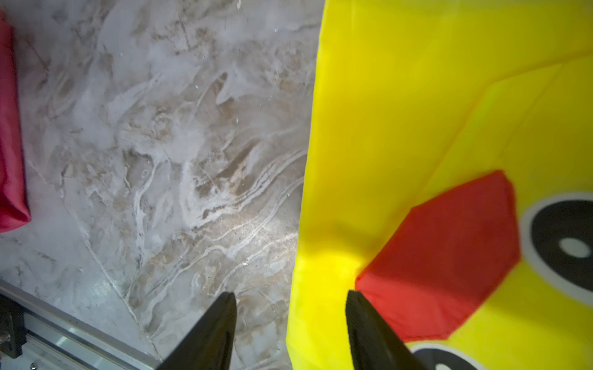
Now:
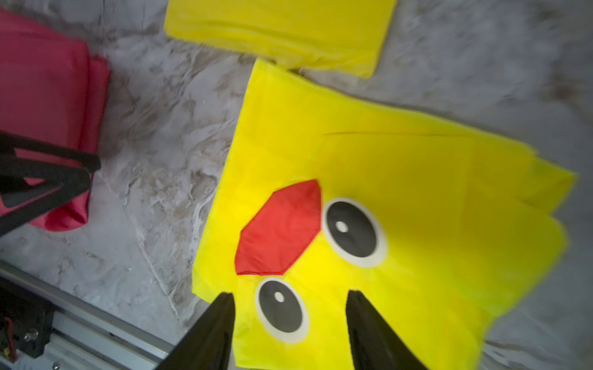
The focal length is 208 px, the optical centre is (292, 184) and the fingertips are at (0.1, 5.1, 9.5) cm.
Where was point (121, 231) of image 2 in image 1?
[65, 228]
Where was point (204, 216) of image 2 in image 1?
[146, 207]
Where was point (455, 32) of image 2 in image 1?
out of view
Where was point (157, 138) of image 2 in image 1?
[79, 112]
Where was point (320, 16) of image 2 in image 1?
out of view
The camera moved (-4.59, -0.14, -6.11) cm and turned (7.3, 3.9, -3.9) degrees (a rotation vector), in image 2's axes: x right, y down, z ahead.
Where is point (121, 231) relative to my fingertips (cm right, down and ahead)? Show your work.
Match in image 1: (65, 228)
Lens distortion: small
With the camera's turn undone = (65, 228) rotated by (-7.3, -3.9, 3.9) degrees = (19, 243)
Parallax in x = 19 - 121 = -102 px
Pixels from centre = 19 - 292 = -273 px
Depth = (focal length * move right - pixels from centre * move ahead) / parallax = (208 * (-4.59) - (-273) * (-6.11)) / (-102) = (-954.72 - 1668.03) / (-102) = -2622.75 / (-102) = 25.7 cm
Right of the camera ~ -21.1 cm
Down from the camera ~ 5.5 cm
Offset = (right, down, depth) - fingertips = (-21.1, 5.5, 25.7) - (0.1, 5.1, 9.5) = (-21.2, 0.4, 16.2) cm
If I closed now, would that point be between the fingertips? no
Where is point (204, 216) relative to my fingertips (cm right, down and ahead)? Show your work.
Match in image 1: (146, 207)
Lens distortion: small
With the camera's turn undone = (146, 207) rotated by (-7.3, -3.9, 3.9) degrees = (118, 225)
Parallax in x = 118 - 204 = -86 px
Pixels from centre = 118 - 292 = -174 px
Depth = (focal length * move right - pixels from centre * move ahead) / parallax = (208 * (-4.59) - (-174) * (-6.11)) / (-86) = (-954.72 - 1063.14) / (-86) = -2017.86 / (-86) = 23.5 cm
Right of the camera ~ -9.9 cm
Down from the camera ~ 3.4 cm
Offset = (right, down, depth) - fingertips = (-9.9, 3.4, 23.5) - (0.1, 5.1, 9.5) = (-10.0, -1.7, 14.0) cm
If I closed now, would that point be between the fingertips? no
